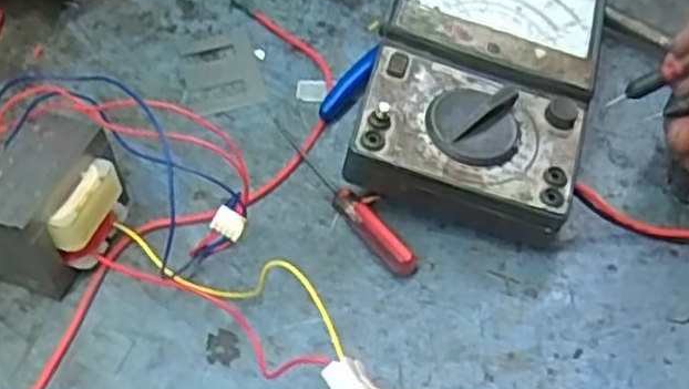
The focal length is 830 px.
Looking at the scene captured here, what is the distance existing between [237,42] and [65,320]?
207 millimetres

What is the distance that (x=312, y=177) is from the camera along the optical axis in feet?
1.46

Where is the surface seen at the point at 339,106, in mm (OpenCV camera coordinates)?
(-3, -49, 470)

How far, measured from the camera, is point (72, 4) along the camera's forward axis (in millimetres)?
549

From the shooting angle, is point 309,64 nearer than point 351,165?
No

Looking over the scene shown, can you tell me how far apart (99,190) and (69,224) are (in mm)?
22

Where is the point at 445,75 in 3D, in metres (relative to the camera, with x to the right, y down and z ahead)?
(0.052, -0.060, 0.423)

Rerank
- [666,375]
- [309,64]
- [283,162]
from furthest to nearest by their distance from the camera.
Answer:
[309,64], [283,162], [666,375]

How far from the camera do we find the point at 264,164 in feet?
1.50

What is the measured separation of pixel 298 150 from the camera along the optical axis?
45.3 cm

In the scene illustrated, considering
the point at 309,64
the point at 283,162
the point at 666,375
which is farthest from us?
the point at 309,64

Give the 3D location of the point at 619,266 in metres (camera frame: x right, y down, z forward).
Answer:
(0.136, 0.036, 0.408)

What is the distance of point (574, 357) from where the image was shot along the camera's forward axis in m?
0.38

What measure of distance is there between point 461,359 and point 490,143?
103mm

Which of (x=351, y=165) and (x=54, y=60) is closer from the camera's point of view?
(x=351, y=165)

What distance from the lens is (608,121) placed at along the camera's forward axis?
1.538ft

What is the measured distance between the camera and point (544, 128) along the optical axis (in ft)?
1.36

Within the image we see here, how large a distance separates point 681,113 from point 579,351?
0.410 feet

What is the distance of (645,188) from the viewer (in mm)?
440

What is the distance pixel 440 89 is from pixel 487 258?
88mm

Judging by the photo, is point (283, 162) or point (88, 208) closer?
point (88, 208)

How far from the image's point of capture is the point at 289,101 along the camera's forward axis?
486 mm

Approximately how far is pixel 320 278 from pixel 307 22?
194 mm
